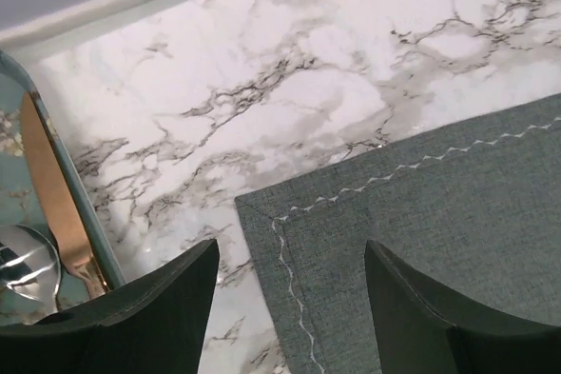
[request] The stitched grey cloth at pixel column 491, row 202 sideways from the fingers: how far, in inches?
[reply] 5.7 inches to the right
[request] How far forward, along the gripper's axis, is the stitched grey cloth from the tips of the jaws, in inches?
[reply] 3.8 inches
